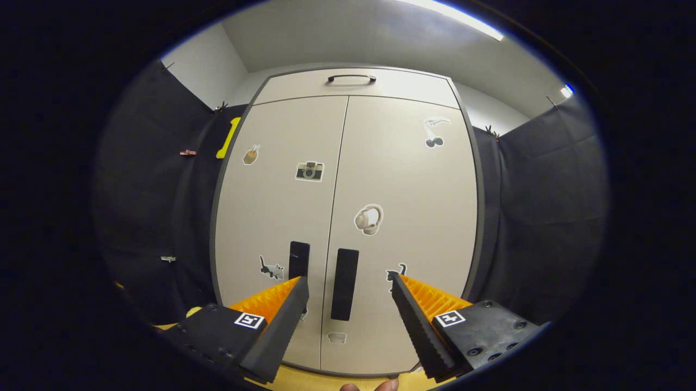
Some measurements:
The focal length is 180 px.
Work out how far the spot at pixel column 354, row 210 is from the camera's viewpoint.
[1] 13 centimeters
[2] 27 centimeters
2
how far away is the spot at pixel column 336, row 94 from the spot at pixel column 354, row 210
[1] 29 centimeters
[2] 45 centimeters
1
Can you tell how far the spot at pixel column 442, row 86 is from the camera?
[1] 14 centimeters
[2] 135 centimeters
[3] 30 centimeters
[4] 64 centimeters
3
Need depth of the spot at pixel column 414, row 177 from the camera.
[1] 49 centimeters
[2] 27 centimeters
[3] 15 centimeters
2
